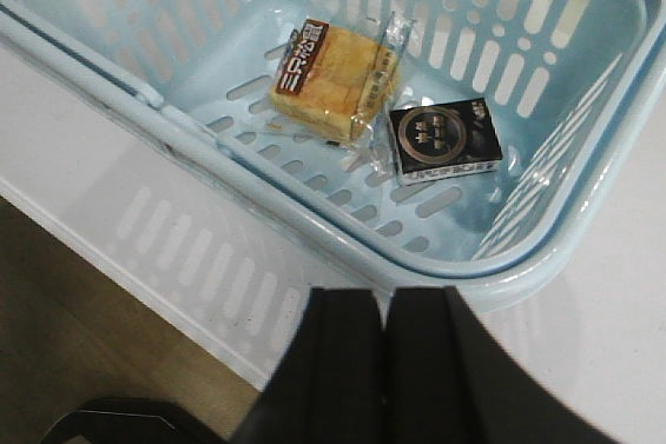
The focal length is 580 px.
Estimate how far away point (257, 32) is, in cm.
48.0
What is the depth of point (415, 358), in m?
0.091
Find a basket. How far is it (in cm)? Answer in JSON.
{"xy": [554, 12], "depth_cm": 34.5}
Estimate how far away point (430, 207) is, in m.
0.416
